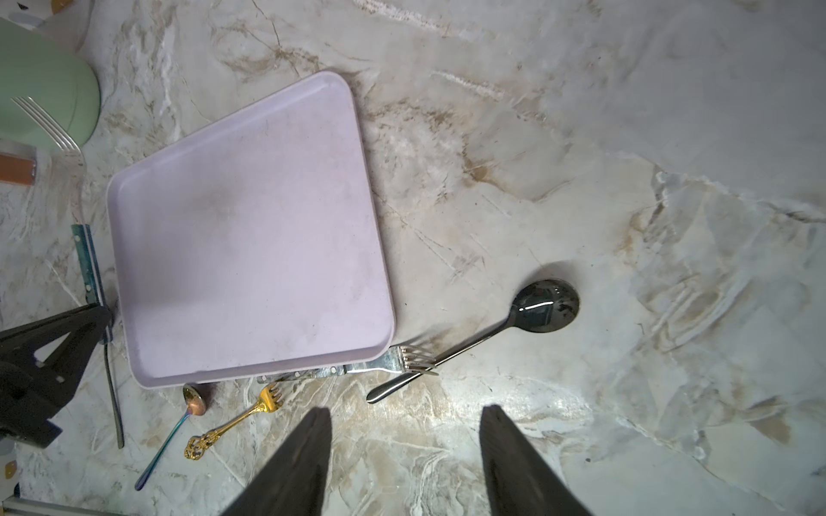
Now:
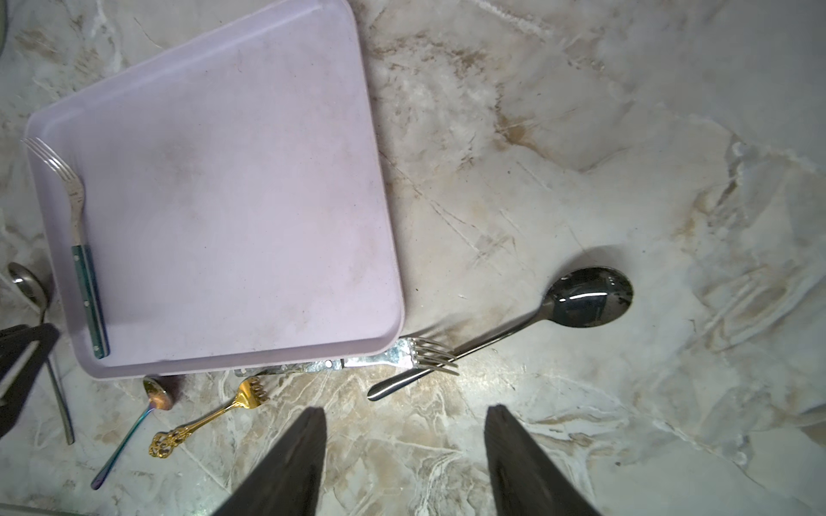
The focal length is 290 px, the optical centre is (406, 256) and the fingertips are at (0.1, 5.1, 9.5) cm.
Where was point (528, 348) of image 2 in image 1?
[501, 353]
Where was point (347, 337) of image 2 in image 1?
[349, 347]
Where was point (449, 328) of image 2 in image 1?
[433, 337]
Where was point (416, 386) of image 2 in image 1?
[407, 389]
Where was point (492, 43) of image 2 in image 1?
[457, 104]
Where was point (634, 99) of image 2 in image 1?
[572, 142]
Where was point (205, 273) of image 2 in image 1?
[236, 295]
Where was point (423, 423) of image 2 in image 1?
[415, 424]
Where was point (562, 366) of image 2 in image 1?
[531, 368]
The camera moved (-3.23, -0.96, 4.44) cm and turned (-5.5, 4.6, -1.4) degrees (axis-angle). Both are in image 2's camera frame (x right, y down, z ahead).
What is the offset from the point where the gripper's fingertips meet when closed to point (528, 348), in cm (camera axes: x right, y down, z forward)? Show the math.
Same point in image 1: (501, 353)
Lens distortion: small
With the camera's turn undone = (501, 353) rotated by (5.5, -4.6, 1.4) degrees = (472, 323)
Parallax in x = 472 − 528 = -56 px
Pixels from centre = 472 − 406 = 66 px
Depth = (focal length × move right − pixels from centre × move ahead) / parallax = (290 × (-3.23) − 66 × 4.44) / (-56) = (-936.7 − 293.04) / (-56) = -1229.74 / (-56) = 22.0 cm
Right of the camera ≈ 9.3 cm
Down from the camera ≈ 6.6 cm
Offset = (right, down, depth) − fingertips = (9.3, 6.6, 22.0) − (0.1, 5.1, 9.5) = (9.2, 1.5, 12.5) cm
Between the fingers? no
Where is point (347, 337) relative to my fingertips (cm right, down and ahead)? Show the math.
Same point in image 1: (349, 347)
Lens distortion: small
With the camera's turn undone = (349, 347) rotated by (5.5, -4.6, 1.4) degrees = (324, 317)
Parallax in x = 324 − 347 = -23 px
Pixels from centre = 324 − 406 = -82 px
Depth = (focal length × move right − pixels from centre × move ahead) / parallax = (290 × (-3.23) − (-82) × 4.44) / (-23) = (-936.7 − (-364.08)) / (-23) = -572.62 / (-23) = 24.9 cm
Right of the camera ≈ -5.1 cm
Down from the camera ≈ 6.5 cm
Offset = (right, down, depth) − fingertips = (-5.1, 6.5, 24.9) − (0.1, 5.1, 9.5) = (-5.2, 1.4, 15.4) cm
Between the fingers? no
